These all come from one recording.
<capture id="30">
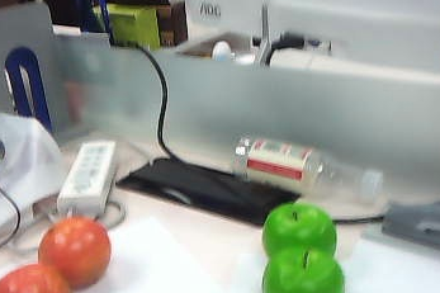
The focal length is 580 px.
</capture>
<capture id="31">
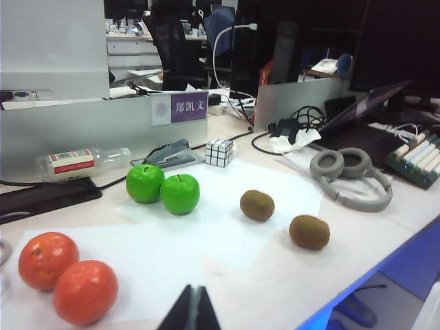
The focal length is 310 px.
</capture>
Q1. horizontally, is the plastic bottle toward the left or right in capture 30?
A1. right

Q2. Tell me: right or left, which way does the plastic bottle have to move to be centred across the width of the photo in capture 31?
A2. right

